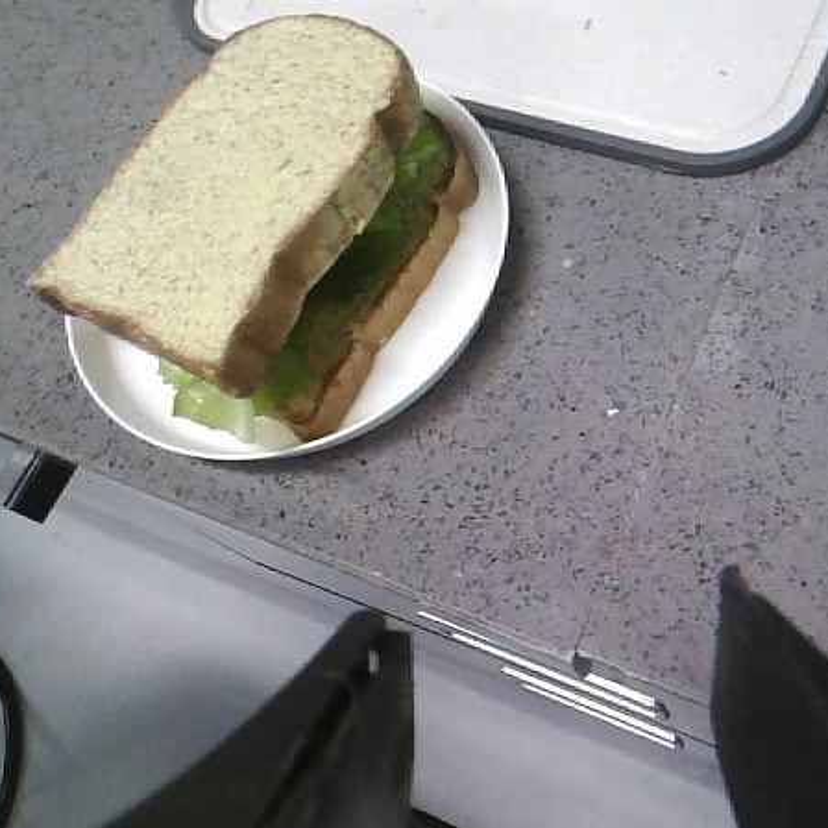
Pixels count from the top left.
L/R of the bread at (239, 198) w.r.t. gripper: Left.
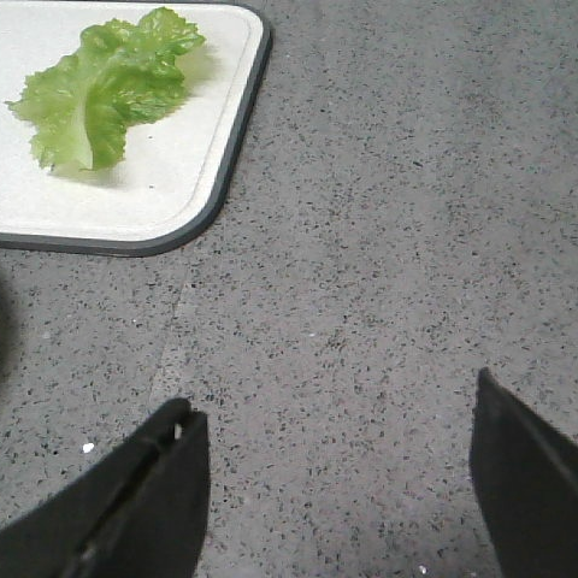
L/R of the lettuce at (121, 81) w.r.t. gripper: Left.
